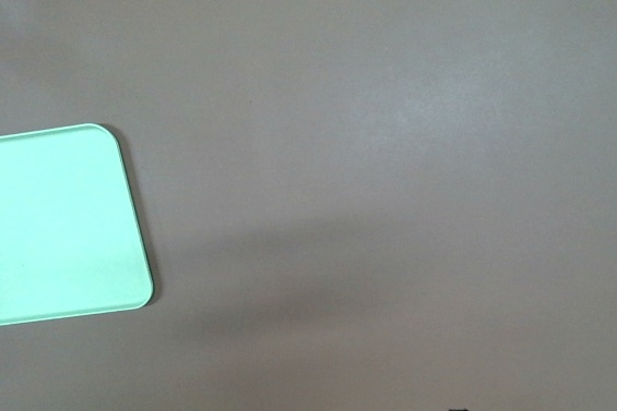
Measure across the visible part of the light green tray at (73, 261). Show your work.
Physical span ≈ 26.7 cm
Opposite edges: (54, 129), (77, 314)
Span in the image = √((77 − 54)² + (314 − 129)²) = 186 px
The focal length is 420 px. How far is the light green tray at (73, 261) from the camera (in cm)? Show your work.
Depth = focal length × physical span / span in the image = 420 × 26.7 / 186 = 60.3 cm
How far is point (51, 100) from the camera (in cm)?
56.9
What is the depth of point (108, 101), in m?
0.567
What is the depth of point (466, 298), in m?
0.614
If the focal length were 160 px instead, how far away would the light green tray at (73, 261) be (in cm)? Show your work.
Depth = focal length × physical span / span in the image = 160 × 26.7 / 186 = 23.0 cm
